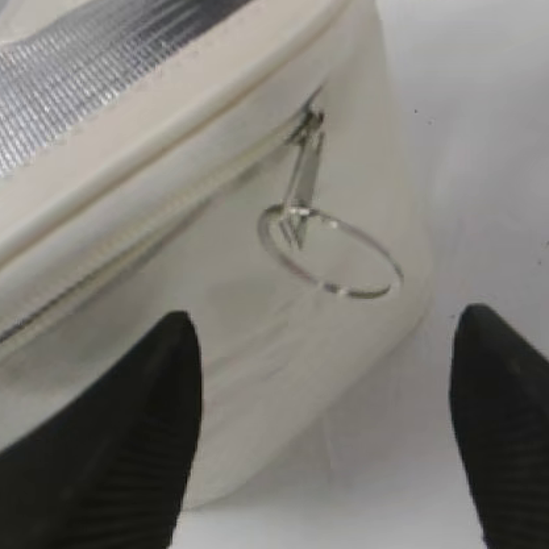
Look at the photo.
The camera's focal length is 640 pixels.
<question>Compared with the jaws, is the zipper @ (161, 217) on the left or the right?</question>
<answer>For the zipper @ (161, 217), it's left.</answer>
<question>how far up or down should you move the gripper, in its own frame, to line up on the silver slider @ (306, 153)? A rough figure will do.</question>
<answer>Go 3 centimeters up.</answer>
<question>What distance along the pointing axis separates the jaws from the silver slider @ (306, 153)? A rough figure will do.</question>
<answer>About 3 centimeters, forward only.</answer>
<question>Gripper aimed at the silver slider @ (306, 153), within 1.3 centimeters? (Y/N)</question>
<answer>N.</answer>
